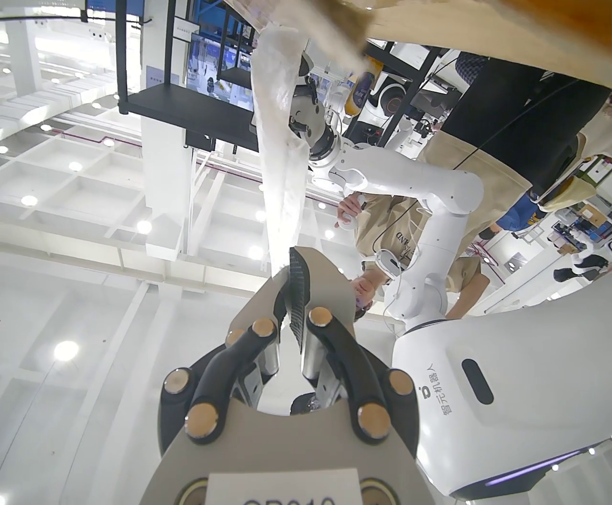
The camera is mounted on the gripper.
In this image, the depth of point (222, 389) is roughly 2.5 inches.
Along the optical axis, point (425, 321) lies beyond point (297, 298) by 15.8 inches.
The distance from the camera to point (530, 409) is 11.3 inches.
